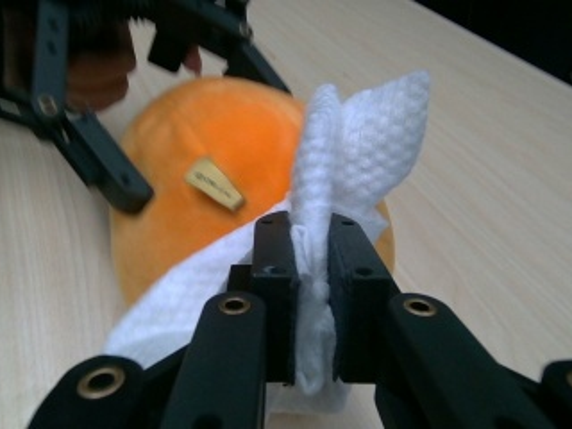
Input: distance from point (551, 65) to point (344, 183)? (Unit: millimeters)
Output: 1665 mm
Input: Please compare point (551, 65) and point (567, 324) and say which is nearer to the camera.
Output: Point (567, 324)
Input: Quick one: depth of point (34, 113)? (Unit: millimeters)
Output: 128 mm
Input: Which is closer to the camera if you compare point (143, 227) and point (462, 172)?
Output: Point (143, 227)
